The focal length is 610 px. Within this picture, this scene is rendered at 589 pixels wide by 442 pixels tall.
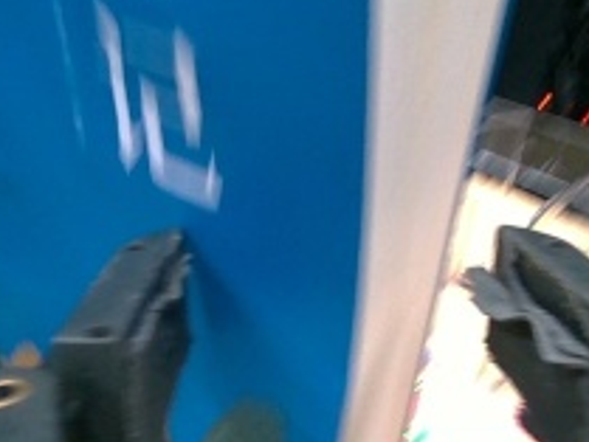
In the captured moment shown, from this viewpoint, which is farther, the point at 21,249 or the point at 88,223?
the point at 21,249

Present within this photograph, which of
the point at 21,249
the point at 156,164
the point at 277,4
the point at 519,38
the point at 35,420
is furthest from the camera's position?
the point at 519,38

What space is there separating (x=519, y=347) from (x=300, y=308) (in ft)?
0.125

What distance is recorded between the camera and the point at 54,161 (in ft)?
0.447

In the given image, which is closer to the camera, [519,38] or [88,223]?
[88,223]

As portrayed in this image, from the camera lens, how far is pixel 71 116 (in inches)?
4.97

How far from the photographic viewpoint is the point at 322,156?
0.093 meters

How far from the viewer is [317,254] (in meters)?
0.100

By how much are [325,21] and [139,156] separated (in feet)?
0.165

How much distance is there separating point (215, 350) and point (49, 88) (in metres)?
0.064

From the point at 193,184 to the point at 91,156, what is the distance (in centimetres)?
3.2

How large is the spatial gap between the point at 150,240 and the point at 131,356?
0.100 feet

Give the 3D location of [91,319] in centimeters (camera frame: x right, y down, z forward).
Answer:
(-2.4, 1.2, 7.3)

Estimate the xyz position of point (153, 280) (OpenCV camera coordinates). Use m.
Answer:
(-0.019, 0.008, 0.083)

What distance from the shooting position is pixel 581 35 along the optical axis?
1920mm

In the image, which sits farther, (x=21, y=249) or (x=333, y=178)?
(x=21, y=249)

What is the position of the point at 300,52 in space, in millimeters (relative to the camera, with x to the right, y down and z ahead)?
(1, -24, 88)

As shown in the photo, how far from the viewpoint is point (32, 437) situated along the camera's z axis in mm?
58

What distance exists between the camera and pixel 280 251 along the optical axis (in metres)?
0.105

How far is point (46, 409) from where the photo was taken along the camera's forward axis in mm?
62

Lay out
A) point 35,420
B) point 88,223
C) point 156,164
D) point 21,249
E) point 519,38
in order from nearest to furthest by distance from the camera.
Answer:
point 35,420 → point 156,164 → point 88,223 → point 21,249 → point 519,38

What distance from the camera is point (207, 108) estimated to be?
10.3cm

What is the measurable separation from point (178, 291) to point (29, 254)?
3.59 inches
